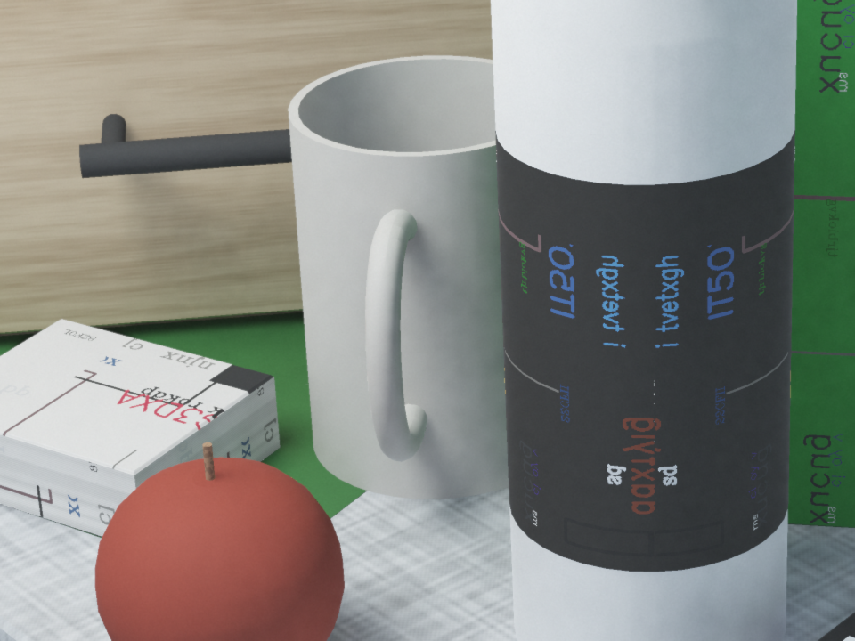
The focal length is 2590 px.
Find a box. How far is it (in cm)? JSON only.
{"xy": [117, 419], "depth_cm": 79.0}
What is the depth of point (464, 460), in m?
0.786
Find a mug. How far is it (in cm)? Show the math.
Pixel: (406, 274)
Edge pixels: (389, 59), (406, 496)
Size in pixels = √((406 − 389)² + (496 − 59)²) = 437 px
Real size ≈ 13.7 cm
Depth = focal length × real size / size in pixels = 2590 × 13.7 / 437 = 81.2 cm
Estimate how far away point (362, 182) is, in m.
0.749
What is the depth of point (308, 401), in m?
0.852
